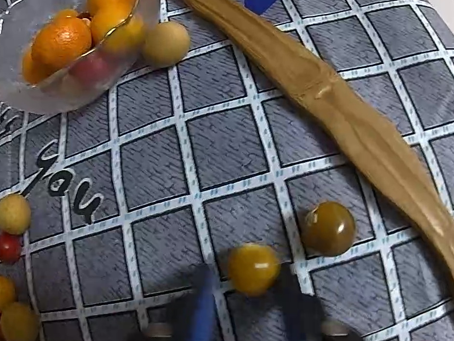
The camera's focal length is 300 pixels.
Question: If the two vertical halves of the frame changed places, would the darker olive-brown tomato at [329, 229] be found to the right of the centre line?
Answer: no

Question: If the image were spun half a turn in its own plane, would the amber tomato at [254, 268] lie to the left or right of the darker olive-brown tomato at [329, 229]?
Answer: right

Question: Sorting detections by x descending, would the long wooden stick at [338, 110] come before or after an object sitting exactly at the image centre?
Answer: before

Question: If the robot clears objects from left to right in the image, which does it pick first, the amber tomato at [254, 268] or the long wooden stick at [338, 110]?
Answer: the amber tomato

